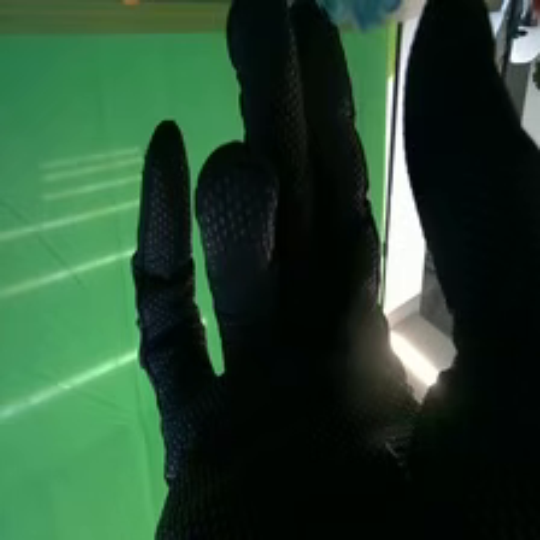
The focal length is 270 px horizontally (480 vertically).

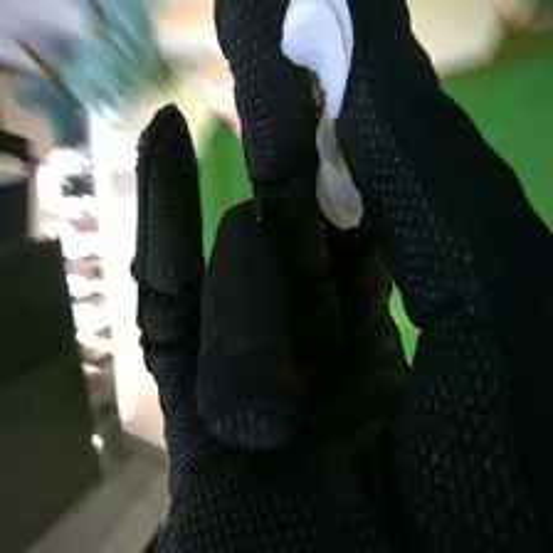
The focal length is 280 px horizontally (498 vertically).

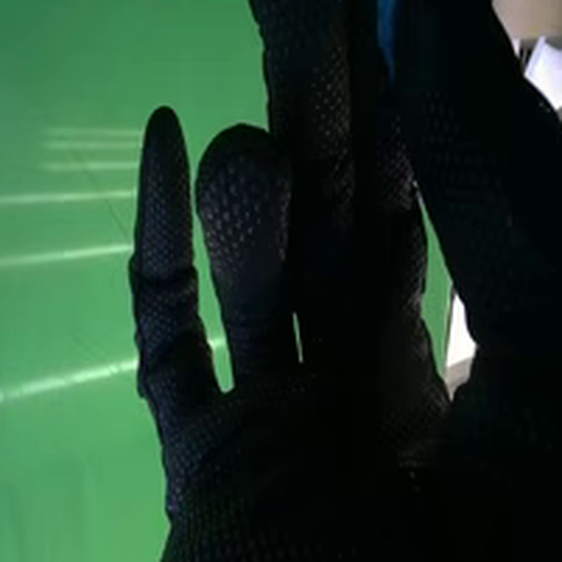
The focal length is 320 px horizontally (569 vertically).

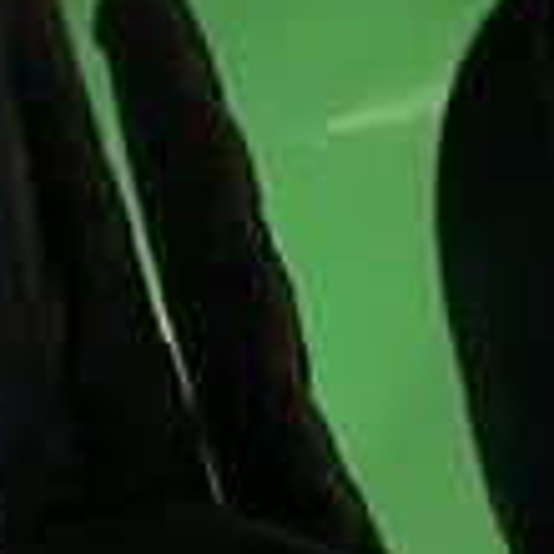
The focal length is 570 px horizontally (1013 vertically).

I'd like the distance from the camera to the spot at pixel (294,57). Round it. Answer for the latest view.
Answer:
68 centimeters
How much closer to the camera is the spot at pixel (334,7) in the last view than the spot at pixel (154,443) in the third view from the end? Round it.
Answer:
306 centimeters
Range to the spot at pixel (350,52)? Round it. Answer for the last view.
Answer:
70 centimeters
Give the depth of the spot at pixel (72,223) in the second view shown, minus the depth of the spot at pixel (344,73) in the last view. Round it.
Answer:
404 centimeters
